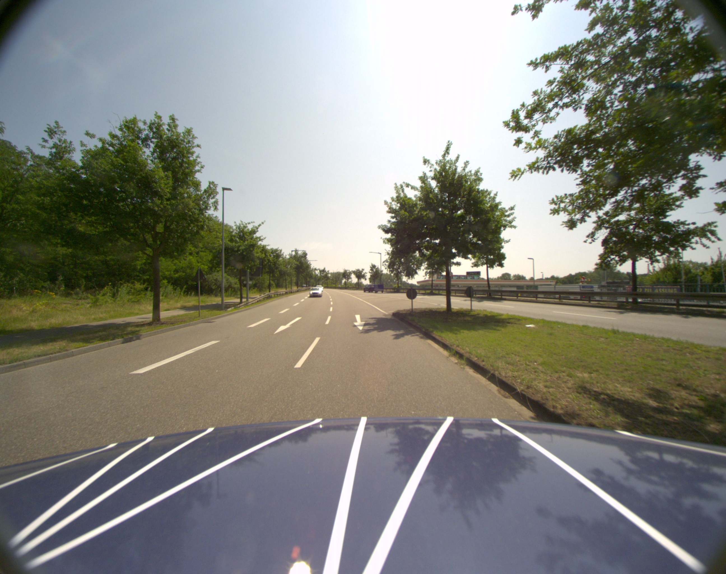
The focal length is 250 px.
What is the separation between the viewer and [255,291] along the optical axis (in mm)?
41295

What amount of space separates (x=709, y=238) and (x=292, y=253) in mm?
48669

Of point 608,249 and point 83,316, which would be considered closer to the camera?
point 83,316

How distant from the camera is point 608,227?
47.5ft

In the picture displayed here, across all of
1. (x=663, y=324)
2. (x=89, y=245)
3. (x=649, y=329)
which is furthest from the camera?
(x=89, y=245)

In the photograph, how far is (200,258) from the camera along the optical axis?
103 feet

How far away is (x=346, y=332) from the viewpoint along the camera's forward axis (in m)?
9.52

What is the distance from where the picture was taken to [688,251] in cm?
1221

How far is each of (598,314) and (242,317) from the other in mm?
18911

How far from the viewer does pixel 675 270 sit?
93.0 ft

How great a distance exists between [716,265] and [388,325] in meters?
43.3

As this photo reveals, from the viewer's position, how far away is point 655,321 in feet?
32.1

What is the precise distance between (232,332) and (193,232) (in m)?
5.10

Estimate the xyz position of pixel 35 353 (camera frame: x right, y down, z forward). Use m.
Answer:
(-8.99, 1.73, 6.96)

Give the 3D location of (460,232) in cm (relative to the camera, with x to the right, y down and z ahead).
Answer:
(414, -246, 1098)

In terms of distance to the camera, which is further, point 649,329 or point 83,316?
point 83,316

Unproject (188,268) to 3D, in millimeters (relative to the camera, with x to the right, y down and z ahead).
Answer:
(-19564, -2355, 28415)

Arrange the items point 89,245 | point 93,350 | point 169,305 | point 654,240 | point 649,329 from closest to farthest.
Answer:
point 93,350, point 649,329, point 89,245, point 654,240, point 169,305

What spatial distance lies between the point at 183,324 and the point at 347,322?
7.80 meters

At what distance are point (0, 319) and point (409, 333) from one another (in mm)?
19014

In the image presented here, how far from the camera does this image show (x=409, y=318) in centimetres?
1131

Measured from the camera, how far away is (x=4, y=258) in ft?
52.4

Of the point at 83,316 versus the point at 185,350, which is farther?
the point at 83,316
